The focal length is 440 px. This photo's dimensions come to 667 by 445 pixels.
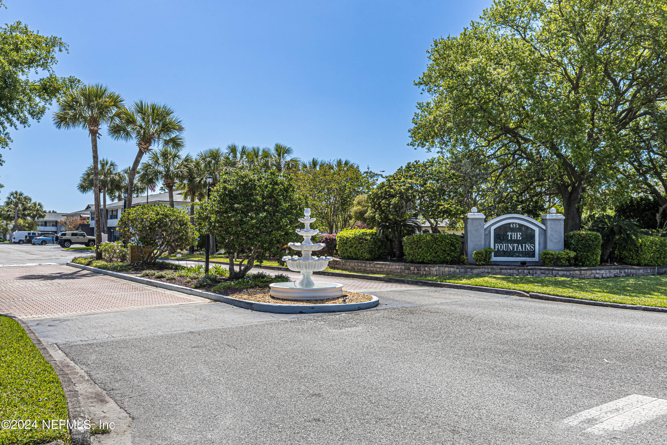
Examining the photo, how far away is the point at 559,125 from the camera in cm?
1658

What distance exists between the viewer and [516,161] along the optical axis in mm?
21281

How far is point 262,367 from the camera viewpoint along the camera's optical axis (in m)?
5.42

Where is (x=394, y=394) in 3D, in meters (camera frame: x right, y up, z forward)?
(0.63, -1.77, 4.53)

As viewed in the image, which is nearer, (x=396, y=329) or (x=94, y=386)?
(x=94, y=386)

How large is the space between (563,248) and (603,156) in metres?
3.75

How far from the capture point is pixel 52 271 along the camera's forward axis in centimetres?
1933

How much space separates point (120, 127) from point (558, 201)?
961 inches

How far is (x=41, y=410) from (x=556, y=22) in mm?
21826

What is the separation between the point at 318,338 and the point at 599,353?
397 cm

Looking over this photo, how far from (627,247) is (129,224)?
834 inches

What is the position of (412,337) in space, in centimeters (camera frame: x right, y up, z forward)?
(126, -183, 703)

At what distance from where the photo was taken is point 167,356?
6.00 metres

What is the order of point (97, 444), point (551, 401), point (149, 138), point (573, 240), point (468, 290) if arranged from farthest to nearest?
point (149, 138) → point (573, 240) → point (468, 290) → point (551, 401) → point (97, 444)

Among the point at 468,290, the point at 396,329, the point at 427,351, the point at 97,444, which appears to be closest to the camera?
the point at 97,444

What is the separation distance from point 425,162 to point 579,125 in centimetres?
654

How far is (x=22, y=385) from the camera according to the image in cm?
437

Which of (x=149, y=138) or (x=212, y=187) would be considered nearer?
(x=212, y=187)

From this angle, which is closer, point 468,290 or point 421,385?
point 421,385

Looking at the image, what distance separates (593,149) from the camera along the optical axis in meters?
17.2

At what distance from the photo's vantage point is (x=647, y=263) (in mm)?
18406

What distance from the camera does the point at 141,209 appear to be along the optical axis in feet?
62.0

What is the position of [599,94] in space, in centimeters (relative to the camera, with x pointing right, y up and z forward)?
(1074, 515, 1777)
